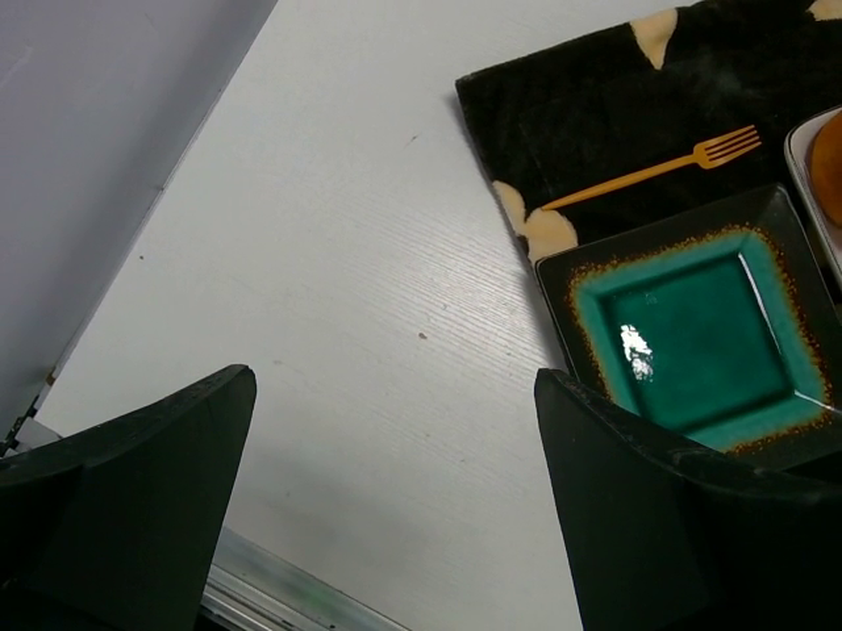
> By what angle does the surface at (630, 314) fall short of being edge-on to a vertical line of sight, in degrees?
88
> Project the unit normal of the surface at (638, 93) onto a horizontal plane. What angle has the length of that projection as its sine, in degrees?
2
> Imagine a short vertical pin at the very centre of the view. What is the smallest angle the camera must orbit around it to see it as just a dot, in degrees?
7
